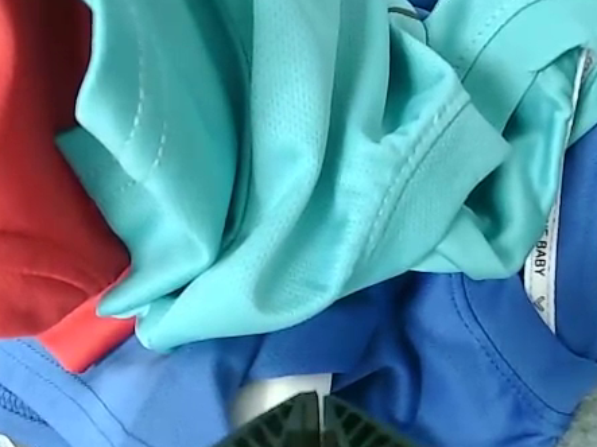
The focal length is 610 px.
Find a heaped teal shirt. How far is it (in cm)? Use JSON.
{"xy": [287, 146], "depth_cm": 14.1}
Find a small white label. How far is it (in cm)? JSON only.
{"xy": [541, 263], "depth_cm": 21.5}
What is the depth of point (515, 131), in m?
0.202
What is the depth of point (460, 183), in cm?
16.4
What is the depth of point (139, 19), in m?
0.115
